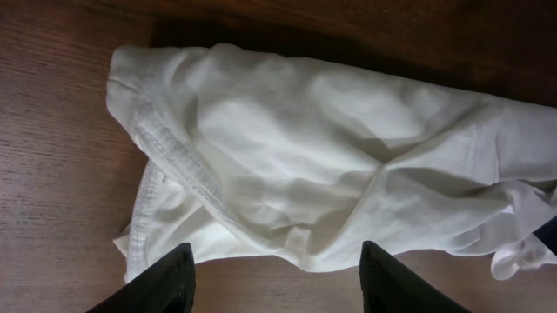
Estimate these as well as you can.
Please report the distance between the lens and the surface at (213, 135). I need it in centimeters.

~13.2 centimeters

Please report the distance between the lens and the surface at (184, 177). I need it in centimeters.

~13.0 centimeters

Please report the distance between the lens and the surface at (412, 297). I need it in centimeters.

~6.0 centimeters

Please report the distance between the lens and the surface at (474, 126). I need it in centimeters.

~16.7 centimeters

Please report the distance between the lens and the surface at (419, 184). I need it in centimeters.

~17.3 centimeters

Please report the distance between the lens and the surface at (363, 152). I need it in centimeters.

~15.9 centimeters

